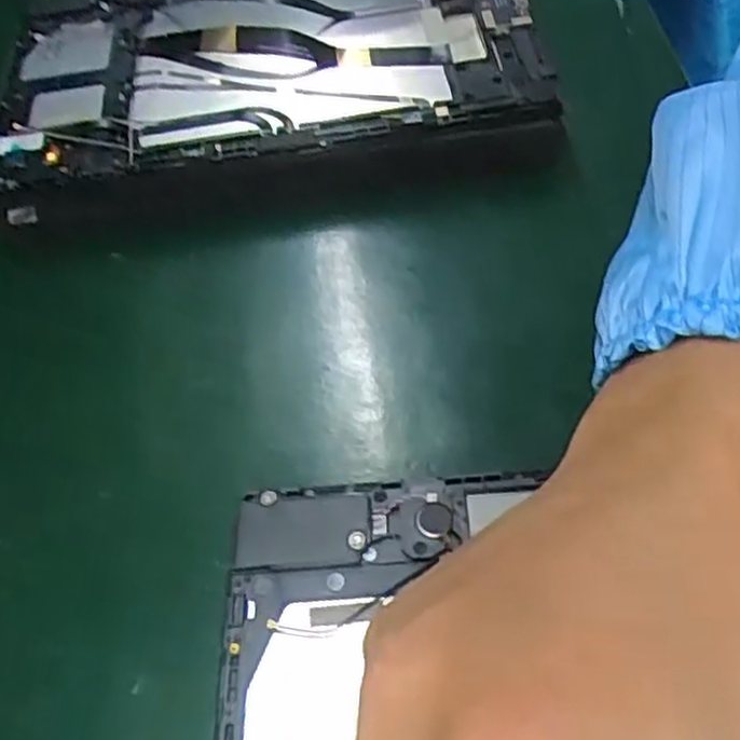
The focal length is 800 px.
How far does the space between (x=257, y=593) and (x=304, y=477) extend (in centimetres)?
16.0

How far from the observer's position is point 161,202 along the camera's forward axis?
329 mm

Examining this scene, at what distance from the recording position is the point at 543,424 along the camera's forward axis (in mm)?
273

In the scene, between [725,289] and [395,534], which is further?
[395,534]

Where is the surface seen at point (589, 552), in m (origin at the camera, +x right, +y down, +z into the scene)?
(0.042, 0.035, 0.153)

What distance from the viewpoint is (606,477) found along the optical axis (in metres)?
0.168

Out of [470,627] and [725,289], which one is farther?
[725,289]

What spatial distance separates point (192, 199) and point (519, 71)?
0.481 ft

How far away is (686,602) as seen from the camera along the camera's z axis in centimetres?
14.2

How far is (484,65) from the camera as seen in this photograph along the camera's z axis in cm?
33.4

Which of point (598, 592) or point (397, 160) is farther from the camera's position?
point (397, 160)

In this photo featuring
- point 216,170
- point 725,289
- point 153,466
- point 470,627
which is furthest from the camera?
point 153,466

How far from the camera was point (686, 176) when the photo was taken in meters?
0.215

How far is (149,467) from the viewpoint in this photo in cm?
37.4

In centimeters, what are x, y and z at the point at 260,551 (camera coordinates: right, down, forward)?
(-3.0, 5.0, 22.6)

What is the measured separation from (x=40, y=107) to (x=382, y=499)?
0.820 feet

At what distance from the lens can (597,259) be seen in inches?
12.23

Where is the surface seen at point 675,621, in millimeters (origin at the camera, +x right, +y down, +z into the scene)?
(53, 44, 139)

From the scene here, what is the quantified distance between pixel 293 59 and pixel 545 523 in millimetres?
258

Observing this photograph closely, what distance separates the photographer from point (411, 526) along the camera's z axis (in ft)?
0.739

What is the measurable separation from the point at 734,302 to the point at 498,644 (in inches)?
4.01

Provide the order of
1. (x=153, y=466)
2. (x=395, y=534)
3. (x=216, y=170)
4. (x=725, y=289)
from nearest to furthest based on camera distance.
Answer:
(x=725, y=289)
(x=395, y=534)
(x=216, y=170)
(x=153, y=466)

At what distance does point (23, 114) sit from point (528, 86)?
0.221 meters
